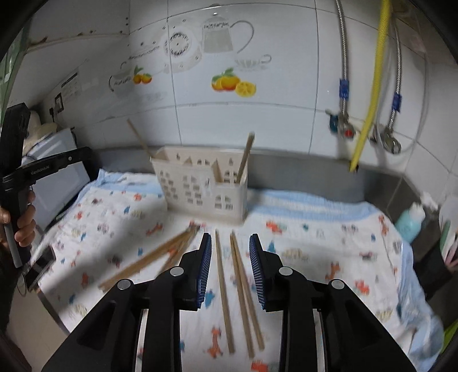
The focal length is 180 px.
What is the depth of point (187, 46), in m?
0.285
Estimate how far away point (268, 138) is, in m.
0.393
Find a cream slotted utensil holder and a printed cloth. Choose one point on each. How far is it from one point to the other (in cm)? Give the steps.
Cream slotted utensil holder: pixel (200, 186), depth ≈ 32.5 cm
Printed cloth: pixel (315, 257), depth ≈ 29.4 cm
Gap across the image ≈ 25.7 cm
Depth gap = 32.5 - 29.4 = 3.1 cm
Total distance = √(gap across the image² + depth gap²) = √(25.7² + 3.1²) = 25.9 cm
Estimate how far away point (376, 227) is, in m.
0.309
